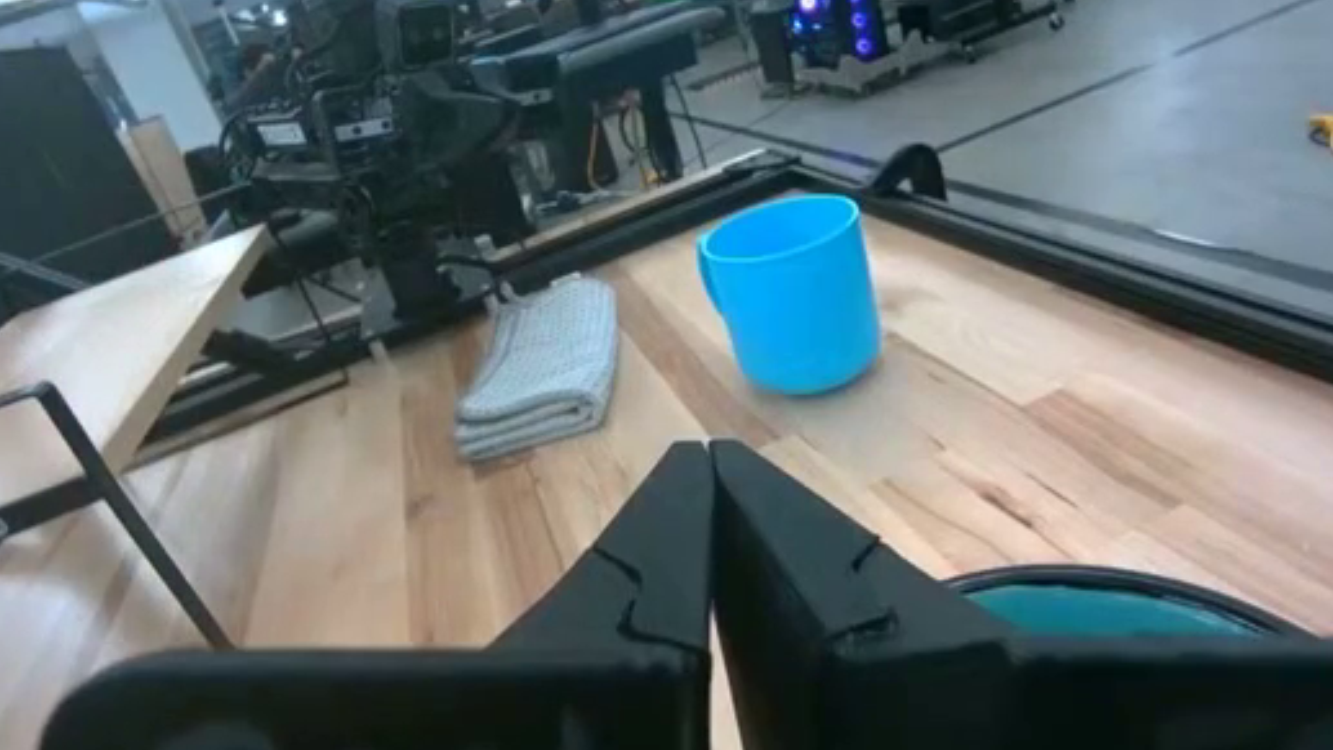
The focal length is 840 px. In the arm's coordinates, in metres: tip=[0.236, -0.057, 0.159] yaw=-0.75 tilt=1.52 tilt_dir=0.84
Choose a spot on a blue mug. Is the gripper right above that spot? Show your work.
Blue mug: pixel (782, 256)
Spot straight below the gripper: below the image
Error right in the image ≈ 0.046 m
Error up in the image ≈ 0.307 m
Image right, in the arm's axes = (cos(yaw), sin(yaw)) = (cos(-0.75), sin(-0.75)) = (0.732, -0.682)
Image up, in the arm's axes = (-sin(yaw), cos(yaw)) = (0.682, 0.732)
Move = error right × image right + error up × image up = 0.046 × (0.732, -0.682) + 0.307 × (0.682, 0.732) = (0.243, 0.193) m
Goal = tip + move = (0.236, -0.057) + (0.243, 0.193) = (0.479, 0.136) m
Distance to move = √(0.243² + 0.193²) = 0.310 m
Lined up (within 0.02 m)? 0.310 ≥ 0.02, so no
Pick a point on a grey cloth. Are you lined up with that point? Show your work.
Grey cloth: pixel (542, 390)
Spot straight below the gripper: below the image
Error right in the image ≈ -0.104 m
Error up in the image ≈ 0.360 m
Image right, in the arm's axes = (cos(yaw), sin(yaw)) = (cos(-0.75), sin(-0.75)) = (0.732, -0.682)
Image up, in the arm's axes = (-sin(yaw), cos(yaw)) = (0.682, 0.732)
Move = error right × image right + error up × image up = -0.104 × (0.732, -0.682) + 0.360 × (0.682, 0.732) = (0.169, 0.334) m
Goal = tip + move = (0.236, -0.057) + (0.169, 0.334) = (0.405, 0.277) m
Distance to move = √(0.169² + 0.334²) = 0.374 m
Lined up (within 0.02 m)? 0.374 ≥ 0.02, so no
